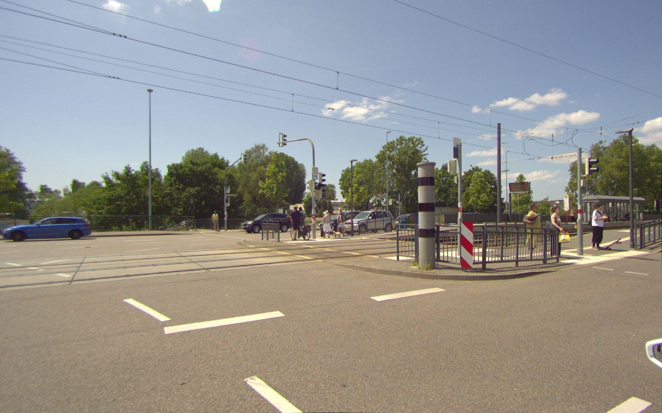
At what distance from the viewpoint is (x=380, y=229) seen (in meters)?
22.7

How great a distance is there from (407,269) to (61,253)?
10887mm

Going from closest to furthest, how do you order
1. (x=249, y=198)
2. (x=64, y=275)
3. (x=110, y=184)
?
(x=64, y=275), (x=110, y=184), (x=249, y=198)

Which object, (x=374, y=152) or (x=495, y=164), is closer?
(x=495, y=164)

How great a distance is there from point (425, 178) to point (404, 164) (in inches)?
2456

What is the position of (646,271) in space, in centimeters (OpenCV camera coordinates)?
(746, 143, 809)

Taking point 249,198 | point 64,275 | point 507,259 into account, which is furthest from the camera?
point 249,198

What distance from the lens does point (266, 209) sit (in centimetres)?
6231

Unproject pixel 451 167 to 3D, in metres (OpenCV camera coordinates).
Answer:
(3.87, -1.29, 11.10)

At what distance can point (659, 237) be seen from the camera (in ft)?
49.3

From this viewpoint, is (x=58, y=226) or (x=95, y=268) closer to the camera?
(x=95, y=268)

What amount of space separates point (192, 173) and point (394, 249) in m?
53.0

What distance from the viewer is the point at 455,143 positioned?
35.9 feet

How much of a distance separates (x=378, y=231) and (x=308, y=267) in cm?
1332

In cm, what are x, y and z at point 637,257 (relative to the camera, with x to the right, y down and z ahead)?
(923, 142, 1031)

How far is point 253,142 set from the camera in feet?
214

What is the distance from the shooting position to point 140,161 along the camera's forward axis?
56878 mm

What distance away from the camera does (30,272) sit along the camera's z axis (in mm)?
7588

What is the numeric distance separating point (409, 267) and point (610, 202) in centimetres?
5260

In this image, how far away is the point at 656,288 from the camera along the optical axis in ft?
20.9

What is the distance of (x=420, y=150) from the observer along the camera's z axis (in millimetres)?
66134

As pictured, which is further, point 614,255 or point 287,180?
point 287,180

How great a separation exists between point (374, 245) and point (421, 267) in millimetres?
5388
